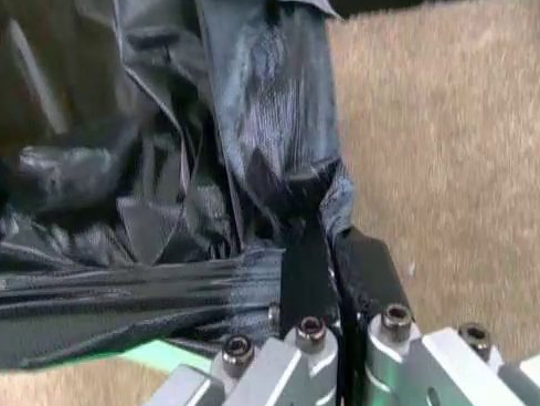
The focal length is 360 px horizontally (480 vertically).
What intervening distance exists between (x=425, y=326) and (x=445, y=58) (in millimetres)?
281

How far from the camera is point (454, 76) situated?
46.0cm

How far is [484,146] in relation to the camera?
1.350ft

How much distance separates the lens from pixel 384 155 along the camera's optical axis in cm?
43.9

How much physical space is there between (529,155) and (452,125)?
0.087 meters

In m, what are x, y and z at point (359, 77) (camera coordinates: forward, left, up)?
(0.496, -0.123, 0.129)

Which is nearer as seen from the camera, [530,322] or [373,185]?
[530,322]

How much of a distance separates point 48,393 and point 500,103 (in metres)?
0.600

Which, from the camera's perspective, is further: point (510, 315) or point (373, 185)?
point (373, 185)

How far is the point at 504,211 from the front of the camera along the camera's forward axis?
0.376 m

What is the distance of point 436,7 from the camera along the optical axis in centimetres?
51.2

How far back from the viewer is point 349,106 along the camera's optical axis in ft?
1.578

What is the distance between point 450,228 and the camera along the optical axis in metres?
0.382

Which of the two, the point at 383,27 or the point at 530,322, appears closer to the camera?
the point at 530,322

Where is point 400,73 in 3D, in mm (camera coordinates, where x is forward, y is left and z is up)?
(483, -176, 131)

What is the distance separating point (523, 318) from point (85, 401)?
468 millimetres

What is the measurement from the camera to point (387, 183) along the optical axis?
42.3 cm

